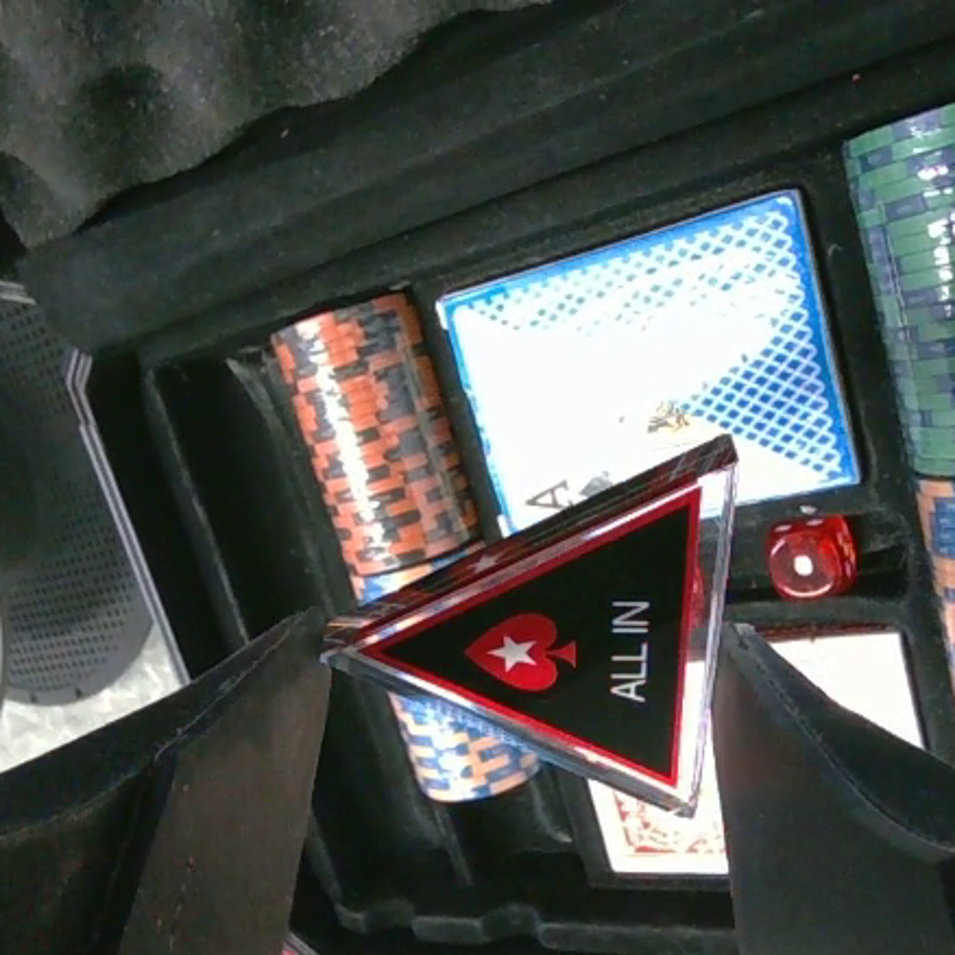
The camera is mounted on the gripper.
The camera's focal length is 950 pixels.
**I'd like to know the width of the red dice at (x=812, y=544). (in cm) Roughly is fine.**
2 cm

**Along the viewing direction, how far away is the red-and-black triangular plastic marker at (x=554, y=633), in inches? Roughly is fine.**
6 in

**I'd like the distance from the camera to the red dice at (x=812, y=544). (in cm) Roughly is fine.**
22 cm

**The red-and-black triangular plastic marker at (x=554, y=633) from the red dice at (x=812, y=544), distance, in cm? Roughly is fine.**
10 cm

